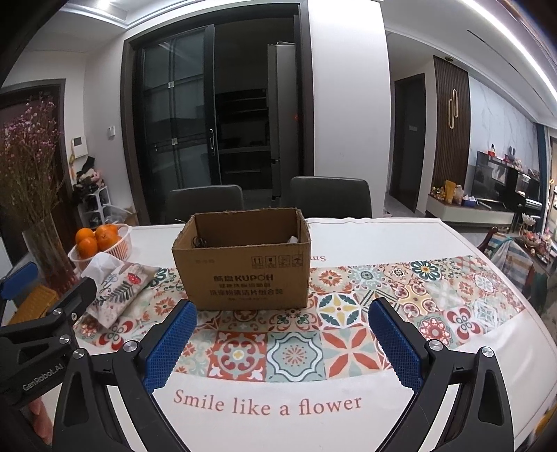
What's the 3D distance the table at x=383, y=236 to the open cardboard box at x=244, y=271? Answer: 20 inches
Judging by depth only, is the open cardboard box at x=244, y=271 nearer to the viewer than the surface at x=203, y=142? Return a boolean. Answer: True
Of the table at x=383, y=236 and the surface at x=360, y=352, which sits deeper in the scene? Answer: The table at x=383, y=236
Does the gap between the lens and the surface at x=142, y=148 exceed 100 inches? Return a boolean. Answer: False
Compute the depth of the surface at x=360, y=68 in camera coordinates. Answer: 43 inches
From the camera, how far is the surface at x=434, y=129? Answer: 76 inches
How far are the surface at x=203, y=142 and the surface at x=360, y=68 from each other? Answer: 52 inches
